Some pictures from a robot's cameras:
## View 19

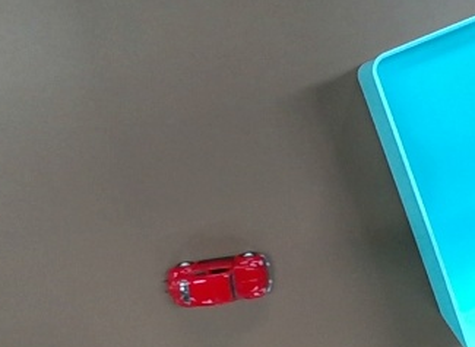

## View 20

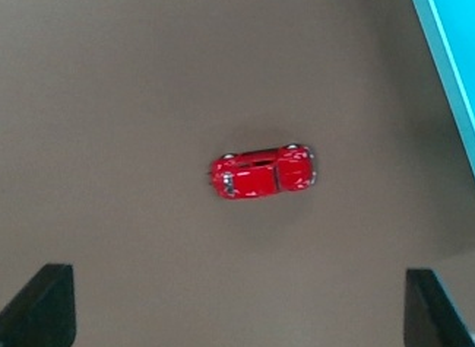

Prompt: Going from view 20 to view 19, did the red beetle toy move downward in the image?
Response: yes

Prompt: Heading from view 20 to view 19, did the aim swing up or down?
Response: up

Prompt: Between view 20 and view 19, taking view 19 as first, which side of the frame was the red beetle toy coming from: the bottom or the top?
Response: the bottom

